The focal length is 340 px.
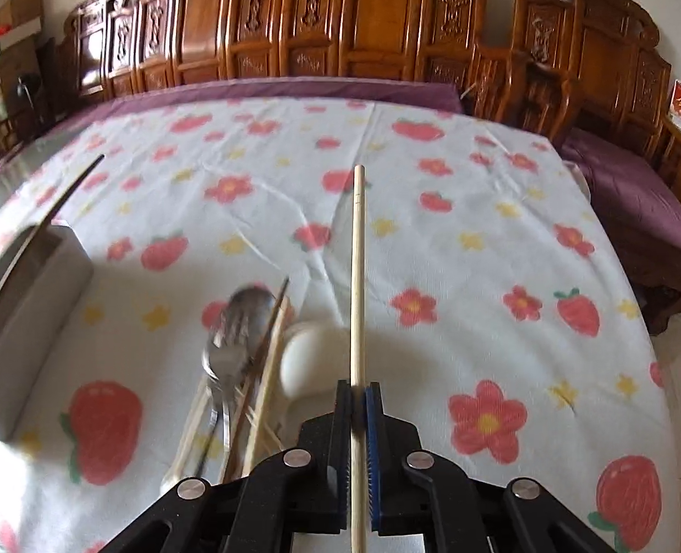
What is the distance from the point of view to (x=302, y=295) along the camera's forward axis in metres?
0.25

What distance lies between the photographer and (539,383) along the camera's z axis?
0.658 ft

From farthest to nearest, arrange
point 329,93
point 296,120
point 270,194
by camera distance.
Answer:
point 329,93 → point 296,120 → point 270,194

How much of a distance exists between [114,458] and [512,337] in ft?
0.97

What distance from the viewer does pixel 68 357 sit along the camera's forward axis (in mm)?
211

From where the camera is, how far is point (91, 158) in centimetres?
47.3

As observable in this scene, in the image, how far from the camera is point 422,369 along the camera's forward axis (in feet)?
0.69

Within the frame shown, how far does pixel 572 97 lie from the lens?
0.49 metres

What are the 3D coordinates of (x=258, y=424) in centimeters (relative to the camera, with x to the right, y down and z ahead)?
(-4.5, 7.9, 16.8)

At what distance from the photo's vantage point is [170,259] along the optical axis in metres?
0.28

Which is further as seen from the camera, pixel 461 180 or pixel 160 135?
pixel 160 135

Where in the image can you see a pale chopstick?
[358, 268]

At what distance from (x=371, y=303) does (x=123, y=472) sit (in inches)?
8.42

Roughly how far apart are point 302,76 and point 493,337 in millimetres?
1197

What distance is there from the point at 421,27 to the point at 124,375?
1.23 metres

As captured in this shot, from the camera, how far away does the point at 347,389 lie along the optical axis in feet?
0.37

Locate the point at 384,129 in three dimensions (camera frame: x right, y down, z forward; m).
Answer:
(0.061, -0.217, 0.463)

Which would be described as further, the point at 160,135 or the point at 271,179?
the point at 160,135
